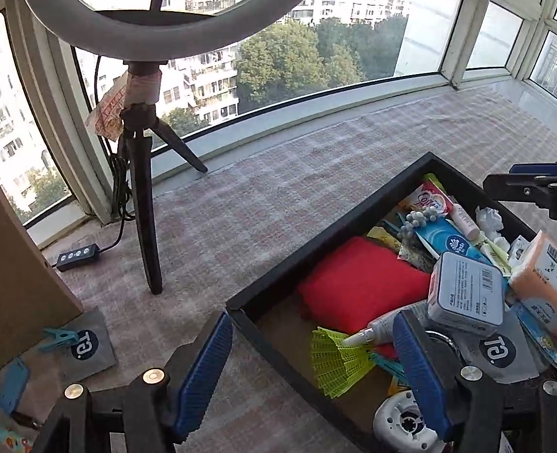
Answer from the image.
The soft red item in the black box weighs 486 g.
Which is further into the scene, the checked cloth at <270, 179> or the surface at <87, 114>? The checked cloth at <270, 179>
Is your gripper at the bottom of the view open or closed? Your gripper is open.
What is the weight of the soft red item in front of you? 486 g
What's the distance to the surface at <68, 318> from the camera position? 26.5 centimeters
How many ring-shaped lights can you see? There is one ring-shaped light in view.
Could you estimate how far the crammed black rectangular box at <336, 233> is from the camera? 28.8 centimeters
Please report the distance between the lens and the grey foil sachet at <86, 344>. 25.2 centimeters
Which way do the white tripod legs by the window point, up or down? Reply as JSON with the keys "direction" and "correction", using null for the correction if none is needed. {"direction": "down", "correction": "The tripod legs are black, not white."}
